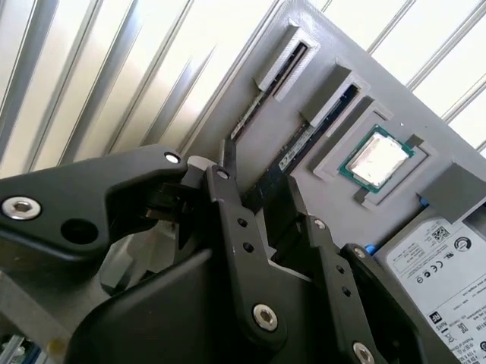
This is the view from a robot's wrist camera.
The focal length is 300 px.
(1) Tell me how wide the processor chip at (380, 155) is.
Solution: 3.6 cm.
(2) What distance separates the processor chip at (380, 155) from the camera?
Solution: 19.3 cm.
